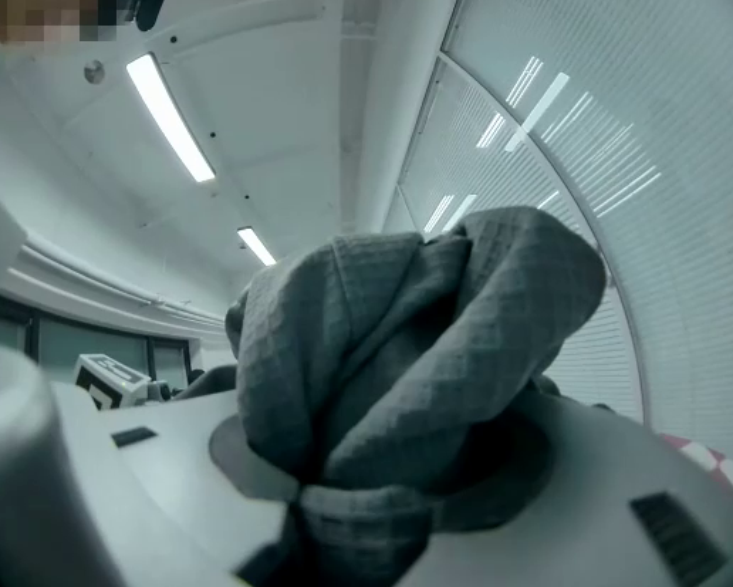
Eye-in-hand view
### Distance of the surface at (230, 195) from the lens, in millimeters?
Approx. 2390 millimeters.

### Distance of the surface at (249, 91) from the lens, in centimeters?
Approx. 128.3 centimeters.

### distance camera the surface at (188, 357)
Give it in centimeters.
Approx. 305.6 centimeters.

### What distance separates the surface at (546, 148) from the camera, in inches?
Approx. 18.7 inches.

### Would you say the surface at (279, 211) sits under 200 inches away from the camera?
Yes.

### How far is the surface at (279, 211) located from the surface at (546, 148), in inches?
Approx. 132.7 inches.

